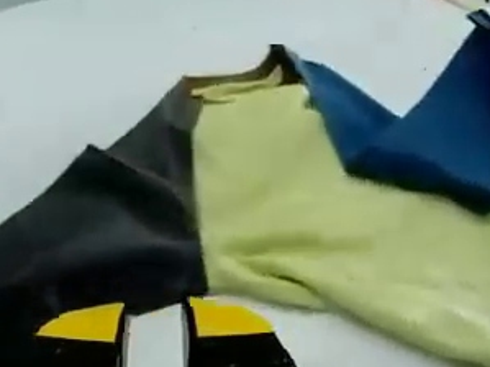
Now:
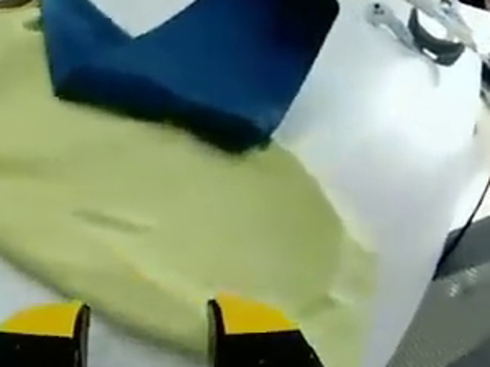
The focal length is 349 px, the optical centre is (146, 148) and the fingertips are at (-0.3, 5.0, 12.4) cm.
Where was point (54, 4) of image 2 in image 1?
[318, 83]
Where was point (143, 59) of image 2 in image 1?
[412, 139]
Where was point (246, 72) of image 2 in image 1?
[487, 147]
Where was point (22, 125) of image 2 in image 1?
[334, 204]
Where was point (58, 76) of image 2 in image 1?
[346, 156]
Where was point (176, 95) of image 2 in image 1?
[446, 172]
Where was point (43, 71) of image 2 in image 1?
[330, 151]
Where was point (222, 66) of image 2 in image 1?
[468, 141]
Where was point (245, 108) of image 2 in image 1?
out of view
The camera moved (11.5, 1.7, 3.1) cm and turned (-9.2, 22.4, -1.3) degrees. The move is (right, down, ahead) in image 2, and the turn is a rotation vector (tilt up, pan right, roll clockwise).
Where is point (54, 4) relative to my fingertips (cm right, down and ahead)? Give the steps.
Same point in image 1: (318, 83)
Lens distortion: too large to triangulate
Depth ≈ 26.9 cm
Right of the camera ≈ -7.7 cm
Down from the camera ≈ -12.2 cm
Offset = (right, down, depth) - fingertips = (-7.7, -12.2, 26.9) - (-0.3, 5.0, 12.4) = (-7.4, -17.2, 14.5) cm
Would the fingertips close on that exact spot? no
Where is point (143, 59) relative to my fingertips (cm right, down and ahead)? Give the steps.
Same point in image 1: (412, 139)
Lens distortion: too large to triangulate
Depth ≈ 23.4 cm
Right of the camera = (x - centre x) × depth / focal length = (143 - 146) × 23.4 / 349 = -0.2 cm
Down from the camera = (y - centre y) × depth / focal length = (59 - 148) × 23.4 / 349 = -6.0 cm
Offset = (right, down, depth) - fingertips = (-0.2, -6.0, 23.4) - (-0.3, 5.0, 12.4) = (0.1, -11.0, 11.0) cm
Would the fingertips close on that exact spot? no
